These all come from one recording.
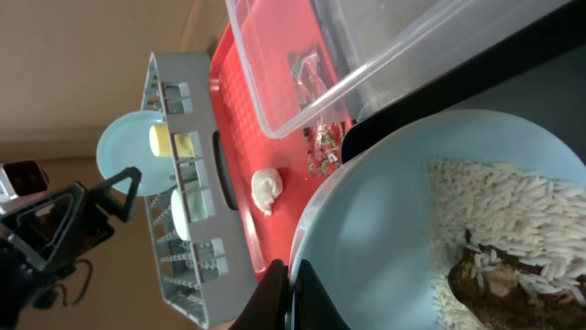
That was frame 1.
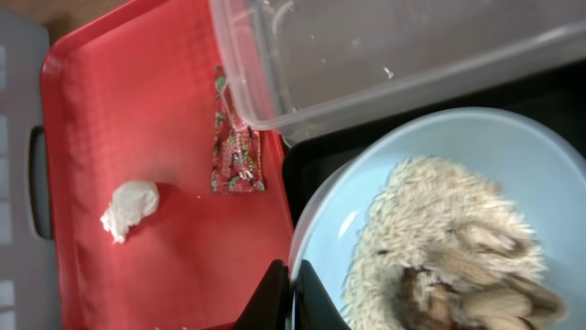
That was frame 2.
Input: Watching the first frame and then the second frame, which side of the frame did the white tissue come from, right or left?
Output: right
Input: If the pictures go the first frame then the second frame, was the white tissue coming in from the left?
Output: no
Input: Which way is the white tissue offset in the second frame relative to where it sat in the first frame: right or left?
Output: left
